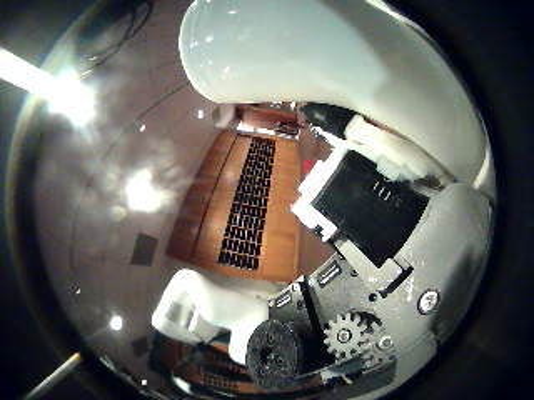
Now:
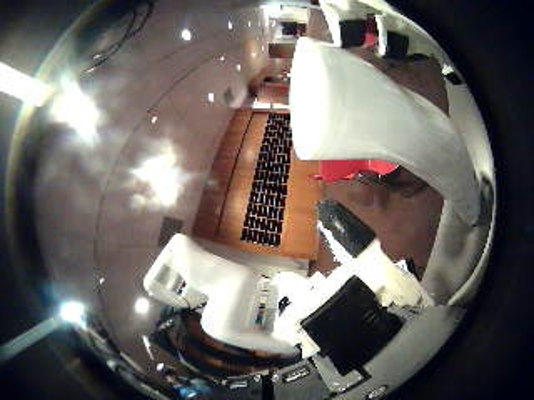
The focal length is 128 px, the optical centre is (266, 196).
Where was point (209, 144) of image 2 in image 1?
[191, 161]
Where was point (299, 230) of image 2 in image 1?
[278, 254]
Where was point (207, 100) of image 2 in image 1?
[196, 116]
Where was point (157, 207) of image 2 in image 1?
[134, 222]
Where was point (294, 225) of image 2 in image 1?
[273, 249]
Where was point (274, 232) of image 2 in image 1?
[252, 255]
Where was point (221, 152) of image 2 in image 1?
[202, 171]
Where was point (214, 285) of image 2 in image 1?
[239, 321]
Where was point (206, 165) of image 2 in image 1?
[186, 183]
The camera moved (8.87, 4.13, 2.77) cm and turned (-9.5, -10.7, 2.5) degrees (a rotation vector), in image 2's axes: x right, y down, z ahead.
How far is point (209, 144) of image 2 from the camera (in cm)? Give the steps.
In image 1: (191, 161)
Lens distortion: too large to triangulate
Depth ≈ 293.7 cm
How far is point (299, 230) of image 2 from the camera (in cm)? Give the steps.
In image 1: (278, 254)
Lens distortion: small
Without the rotation = (278, 254) rotated by (9.5, 10.7, -2.5) degrees = (303, 230)
Parallax in x = 303 − 299 = 4 px, too small to triangulate
Depth ≈ 278.1 cm
